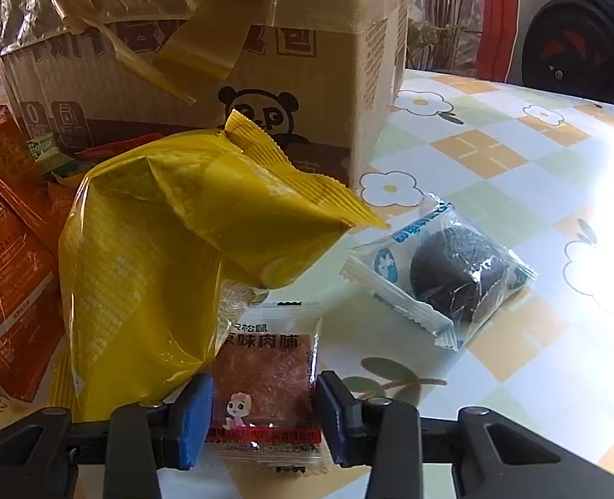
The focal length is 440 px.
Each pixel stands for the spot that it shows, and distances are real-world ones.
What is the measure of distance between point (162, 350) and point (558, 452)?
0.10m

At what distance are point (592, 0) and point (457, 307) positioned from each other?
1.15m

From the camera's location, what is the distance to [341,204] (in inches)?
4.65

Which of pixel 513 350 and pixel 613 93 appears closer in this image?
pixel 513 350

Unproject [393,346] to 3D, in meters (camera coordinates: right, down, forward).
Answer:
(0.037, 0.041, 0.183)

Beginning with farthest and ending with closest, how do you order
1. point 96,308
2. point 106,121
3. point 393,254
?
point 106,121 > point 393,254 > point 96,308

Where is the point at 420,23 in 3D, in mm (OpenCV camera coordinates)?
(249, -480, 835)

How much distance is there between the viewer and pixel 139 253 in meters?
0.11

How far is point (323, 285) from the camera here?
0.21m

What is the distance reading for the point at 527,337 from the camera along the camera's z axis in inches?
7.20

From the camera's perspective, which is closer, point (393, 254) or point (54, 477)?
point (54, 477)

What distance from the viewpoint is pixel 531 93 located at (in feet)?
1.35

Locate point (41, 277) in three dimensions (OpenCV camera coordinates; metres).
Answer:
(-0.113, 0.011, 0.165)

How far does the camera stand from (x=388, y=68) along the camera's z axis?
0.931 ft

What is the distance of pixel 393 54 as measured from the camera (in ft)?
0.95

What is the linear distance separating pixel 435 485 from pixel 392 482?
0.09 m

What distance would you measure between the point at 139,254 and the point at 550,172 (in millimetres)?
290

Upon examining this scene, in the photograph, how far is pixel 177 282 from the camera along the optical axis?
4.48 inches

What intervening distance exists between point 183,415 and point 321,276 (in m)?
0.13

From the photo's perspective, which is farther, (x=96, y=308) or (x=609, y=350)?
(x=609, y=350)

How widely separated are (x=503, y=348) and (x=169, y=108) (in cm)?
22.6

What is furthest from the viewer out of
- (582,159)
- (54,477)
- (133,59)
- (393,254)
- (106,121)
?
(582,159)

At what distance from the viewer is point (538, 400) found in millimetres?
160
